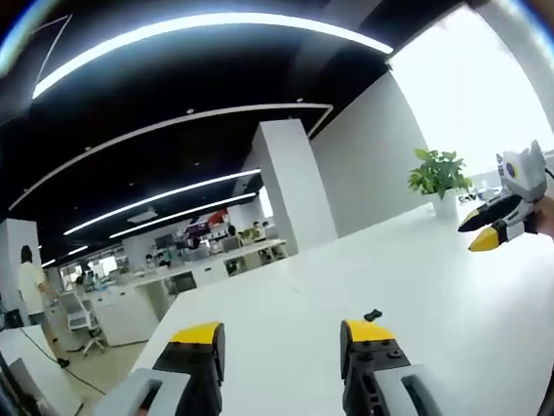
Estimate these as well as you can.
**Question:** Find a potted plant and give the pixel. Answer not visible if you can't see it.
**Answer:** (435,172)

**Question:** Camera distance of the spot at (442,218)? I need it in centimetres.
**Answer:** 77 centimetres, roughly.

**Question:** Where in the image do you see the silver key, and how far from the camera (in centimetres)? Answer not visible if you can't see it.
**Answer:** not visible

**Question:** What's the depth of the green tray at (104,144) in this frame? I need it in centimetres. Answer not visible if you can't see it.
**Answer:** not visible

